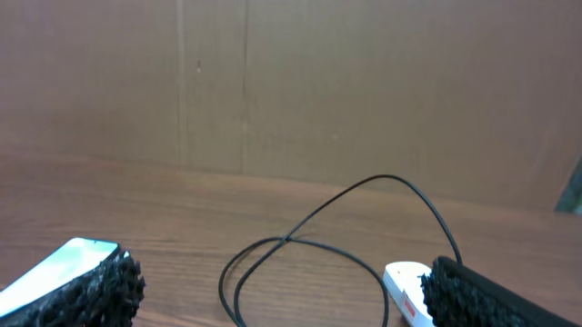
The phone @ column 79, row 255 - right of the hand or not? no
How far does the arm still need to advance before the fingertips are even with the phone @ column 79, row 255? 22.4 centimetres
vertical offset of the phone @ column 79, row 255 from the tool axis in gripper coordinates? 20.0 centimetres down
